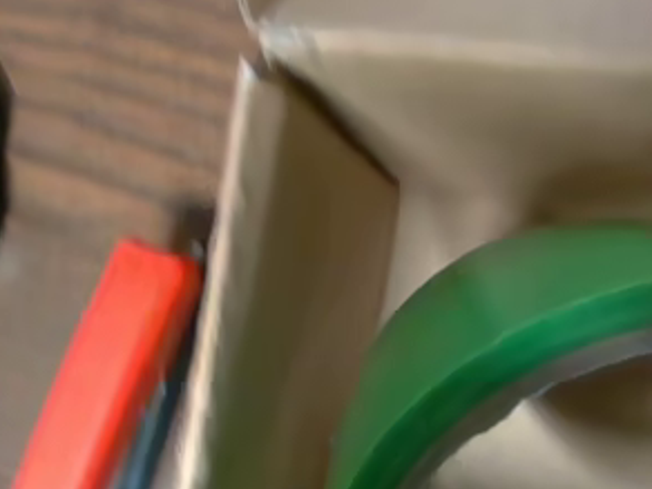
> Can you tell if the point at column 291, row 208 is closer to the camera than the point at column 485, row 367? Reply YES or NO.
NO
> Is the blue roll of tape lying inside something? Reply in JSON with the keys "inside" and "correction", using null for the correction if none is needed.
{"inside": true, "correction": "The roll of tape is green, not blue."}
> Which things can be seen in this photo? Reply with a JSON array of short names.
["cardboard box", "roll of tape", "red object", "dark object", "wooden surface"]
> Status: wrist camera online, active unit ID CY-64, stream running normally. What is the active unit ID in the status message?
CY-64
> I'm checking: the green tape roll at column 583, row 318 further than 150 millimetres from the camera? Reply YES or NO.
NO
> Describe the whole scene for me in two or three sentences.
An open cardboard box sits on a brown wood-grain surface, with a green roll of tape inside it. Just outside the box, on the left, is a long red object with something dark beside it. The picture is somewhat blurry.
> Checking: how far is the point at column 177, row 338 from my camera right now? Give it in mm. Just the number.
197
